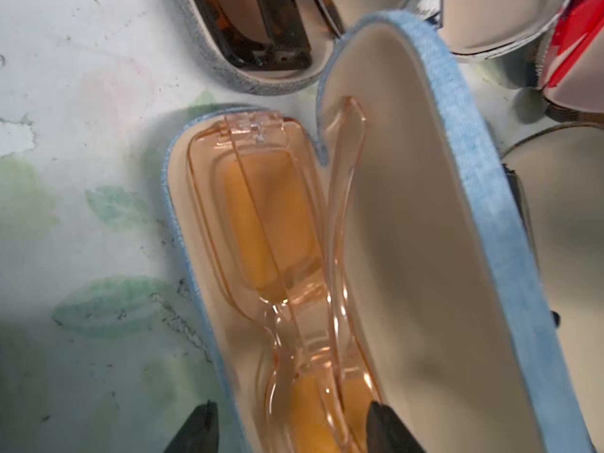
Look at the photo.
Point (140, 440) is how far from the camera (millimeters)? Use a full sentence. The depth of point (140, 440) is 108 mm.
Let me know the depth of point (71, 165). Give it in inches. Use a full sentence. From the lens, point (71, 165) is about 4.3 in away.
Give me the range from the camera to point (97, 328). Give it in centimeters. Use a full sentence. The depth of point (97, 328) is 10.7 cm.
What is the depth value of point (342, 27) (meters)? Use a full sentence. Point (342, 27) is at a depth of 0.125 m.
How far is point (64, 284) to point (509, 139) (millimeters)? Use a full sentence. A string stretched from point (64, 284) to point (509, 139) would measure 225 mm.
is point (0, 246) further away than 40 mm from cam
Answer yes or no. Yes.
